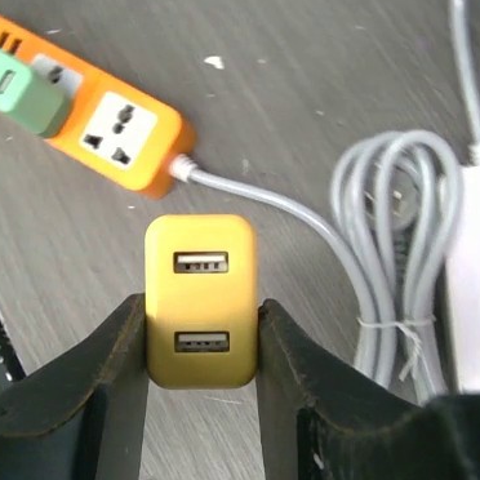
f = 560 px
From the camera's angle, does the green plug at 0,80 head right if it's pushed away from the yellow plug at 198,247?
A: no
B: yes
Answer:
A
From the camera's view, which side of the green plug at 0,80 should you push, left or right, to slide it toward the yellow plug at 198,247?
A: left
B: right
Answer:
A
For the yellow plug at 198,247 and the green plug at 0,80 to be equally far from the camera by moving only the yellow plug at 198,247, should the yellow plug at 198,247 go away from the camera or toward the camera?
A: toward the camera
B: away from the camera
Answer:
B
